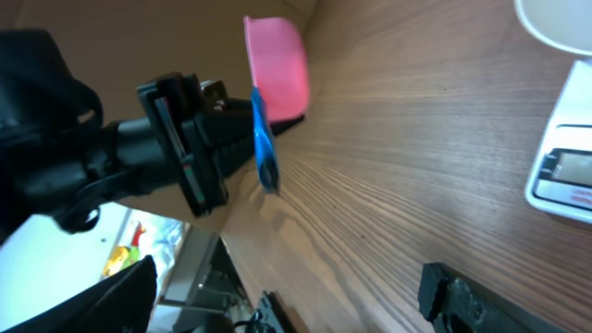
Could you tell me the side and height adjustment to line the gripper up with the pink scoop?
1) 1.2 cm left, then 5.8 cm down
2) 1.2 cm left, then 5.8 cm up
=> 2
Looking down the gripper's axis, how far ahead of the tips is the pink scoop?
1) 28.3 cm
2) 13.3 cm
=> 2
What vertical offset, in the gripper frame, lies between the white bowl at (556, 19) and the gripper's approach axis?
1) 7.7 cm down
2) 7.7 cm up
=> 2
The white bowl: still ahead of the fingertips after they advance 10 cm in the direction they face?
1) No
2) Yes
=> 2
Do you know how far the fingertips are from the scale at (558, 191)?
1) 13.7 cm
2) 21.4 cm
3) 33.5 cm
=> 2
Looking at the image, does the white bowl sit to the right of the end effector?
1) Yes
2) No
=> 1
